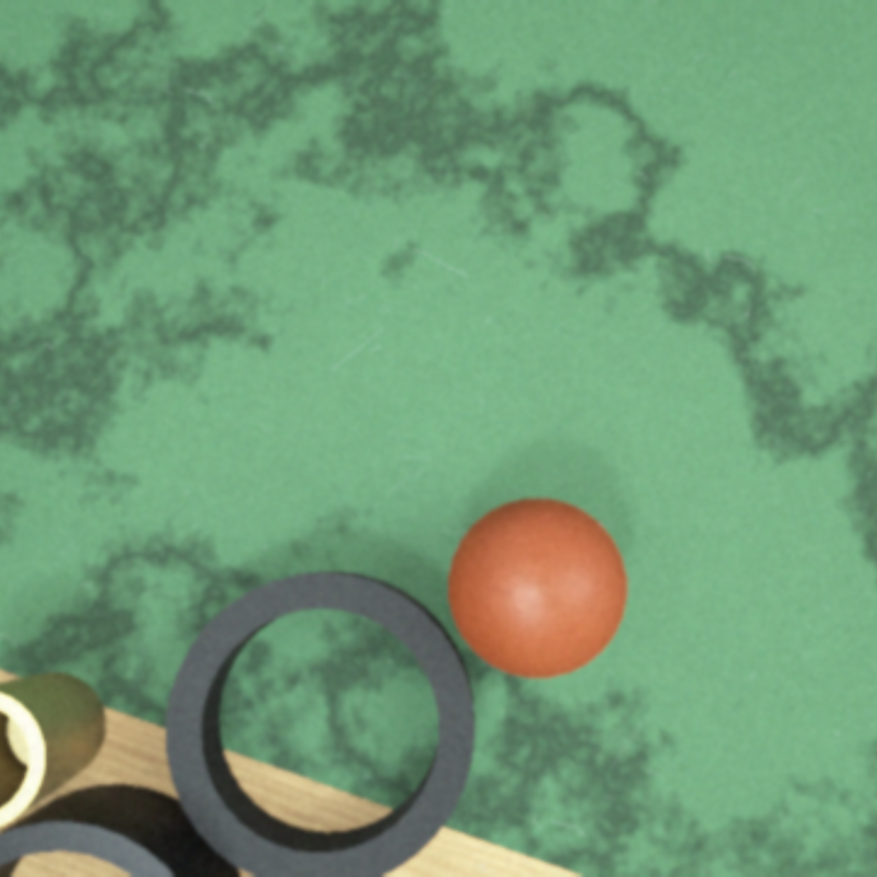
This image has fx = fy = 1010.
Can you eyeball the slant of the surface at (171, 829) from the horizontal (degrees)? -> approx. 90 degrees
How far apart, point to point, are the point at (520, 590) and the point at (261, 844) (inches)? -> approx. 4.6 in
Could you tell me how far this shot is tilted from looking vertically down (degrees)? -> approx. 6 degrees
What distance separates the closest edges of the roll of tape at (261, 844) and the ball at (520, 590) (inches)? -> approx. 0.2 in
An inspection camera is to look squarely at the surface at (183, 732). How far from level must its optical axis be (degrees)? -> approx. 90 degrees
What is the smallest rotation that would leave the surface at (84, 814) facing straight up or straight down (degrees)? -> approx. 88 degrees
